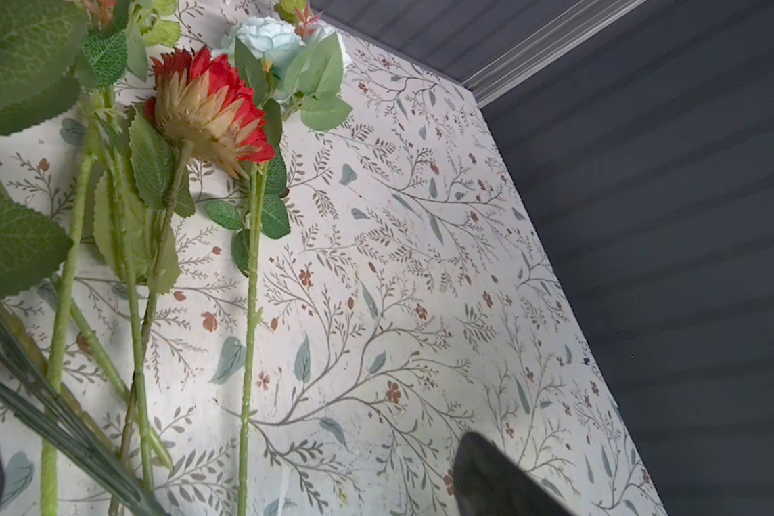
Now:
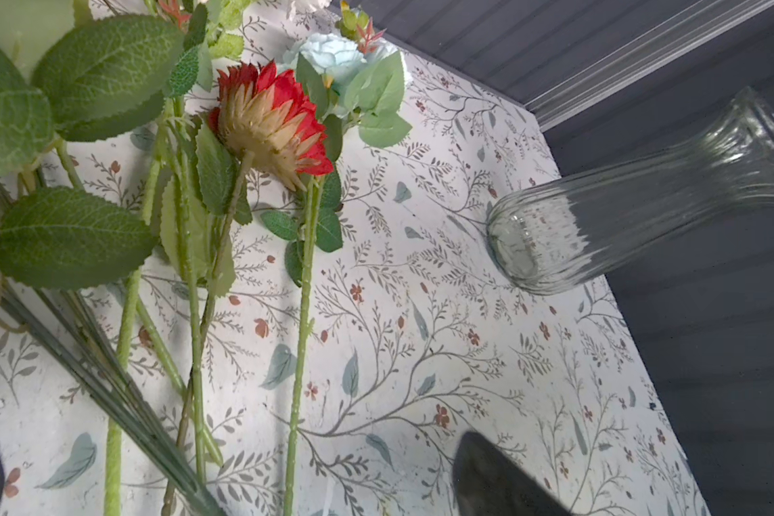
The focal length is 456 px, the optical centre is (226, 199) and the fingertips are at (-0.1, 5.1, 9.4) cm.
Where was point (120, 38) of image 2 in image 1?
[11, 21]
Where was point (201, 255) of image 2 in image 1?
[141, 252]
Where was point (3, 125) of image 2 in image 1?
out of view
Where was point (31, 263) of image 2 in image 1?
out of view
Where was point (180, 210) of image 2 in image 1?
[115, 207]
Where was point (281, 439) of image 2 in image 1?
[234, 433]
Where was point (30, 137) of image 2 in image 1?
out of view
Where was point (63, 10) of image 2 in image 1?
out of view
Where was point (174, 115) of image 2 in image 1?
[103, 106]
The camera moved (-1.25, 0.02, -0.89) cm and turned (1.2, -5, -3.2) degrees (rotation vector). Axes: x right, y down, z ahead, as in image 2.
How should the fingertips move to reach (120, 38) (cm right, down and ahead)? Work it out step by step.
Same point in image 1: (11, 21)
Lens distortion: small
With the camera's turn undone = (11, 21) rotated by (-1.2, 5, 3.2) degrees = (69, 28)
Disparity in x = 69 - 120 = -51 px
Pixels from centre = 69 - 226 = -157 px
Depth = (focal length * move right - pixels from centre * move ahead) / disparity = (456 * (-1.25) - (-157) * (-0.89)) / (-51) = (-570 - 139.73) / (-51) = -709.73 / (-51) = 13.9 cm
Right of the camera ~ -3.2 cm
Down from the camera ~ -4.6 cm
Offset = (right, down, depth) - fingertips = (-3.2, -4.6, 13.9) - (-0.1, 5.1, 9.4) = (-3.1, -9.7, 4.5) cm
Would closing now pinch that exact spot? no
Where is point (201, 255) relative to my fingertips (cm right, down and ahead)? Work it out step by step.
Same point in image 1: (141, 252)
Lens distortion: small
With the camera's turn undone = (141, 252) rotated by (-1.2, 5, 3.2) degrees = (178, 257)
Disparity in x = 178 - 201 = -23 px
Pixels from centre = 178 - 226 = -48 px
Depth = (focal length * move right - pixels from centre * move ahead) / disparity = (456 * (-1.25) - (-48) * (-0.89)) / (-23) = (-570 - 42.72) / (-23) = -612.72 / (-23) = 26.6 cm
Right of the camera ~ -1.4 cm
Down from the camera ~ 3.1 cm
Offset = (right, down, depth) - fingertips = (-1.4, 3.1, 26.6) - (-0.1, 5.1, 9.4) = (-1.3, -2.0, 17.2) cm
Would closing now pinch that exact spot? no
